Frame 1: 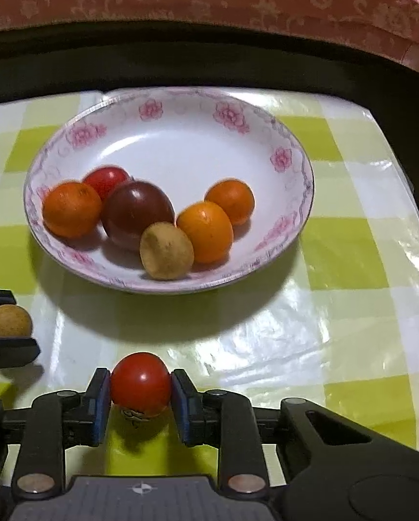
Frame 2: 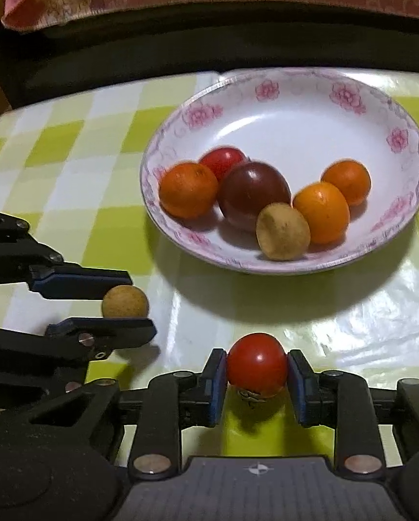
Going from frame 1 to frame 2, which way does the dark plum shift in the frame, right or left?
right
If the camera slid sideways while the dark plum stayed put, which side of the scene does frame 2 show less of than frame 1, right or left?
right
